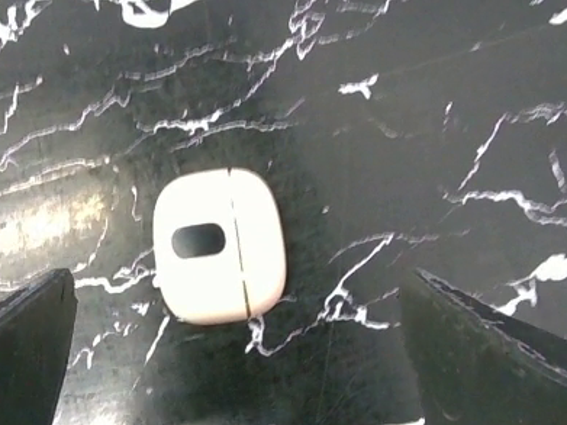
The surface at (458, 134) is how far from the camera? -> Roughly 23.0cm from the viewpoint.
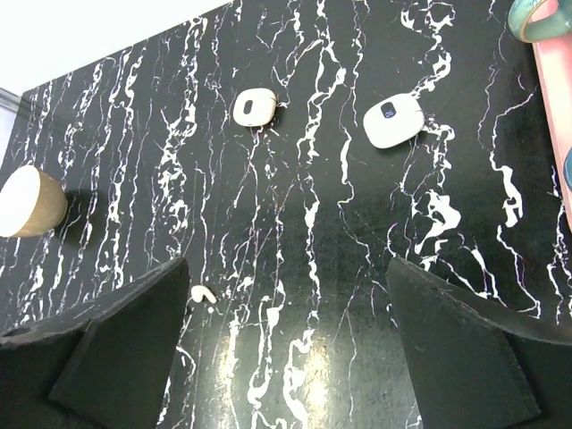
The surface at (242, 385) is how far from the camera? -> Roughly 34.9cm from the viewpoint.
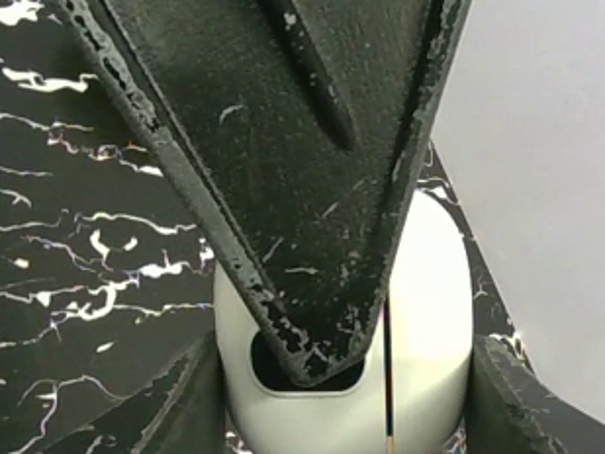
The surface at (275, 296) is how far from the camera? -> Roughly 11.2cm from the viewpoint.
